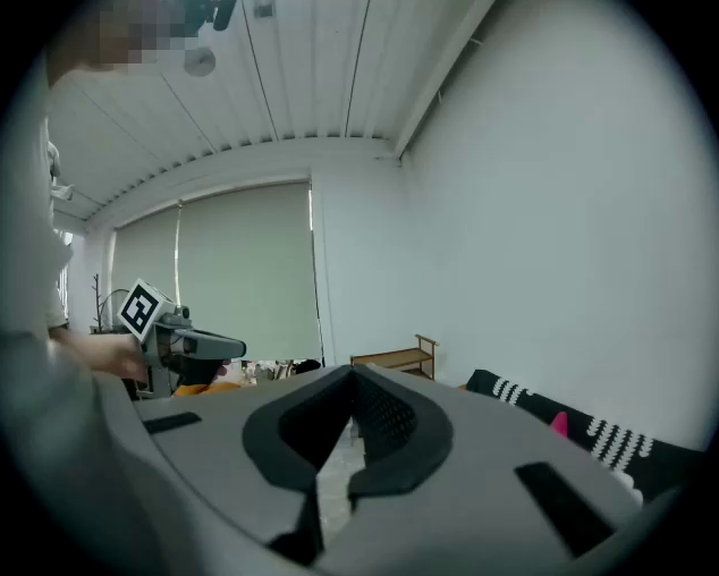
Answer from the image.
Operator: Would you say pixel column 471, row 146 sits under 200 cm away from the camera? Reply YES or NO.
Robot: YES.
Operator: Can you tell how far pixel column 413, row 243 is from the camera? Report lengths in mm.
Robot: I'd say 1681 mm.
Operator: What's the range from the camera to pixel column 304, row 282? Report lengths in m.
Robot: Its depth is about 1.649 m.
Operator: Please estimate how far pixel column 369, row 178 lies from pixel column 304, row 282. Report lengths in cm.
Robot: Somewhere around 131.6 cm.
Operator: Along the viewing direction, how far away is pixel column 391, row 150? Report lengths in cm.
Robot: Its depth is about 169.1 cm.
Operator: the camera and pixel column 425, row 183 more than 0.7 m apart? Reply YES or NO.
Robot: YES.
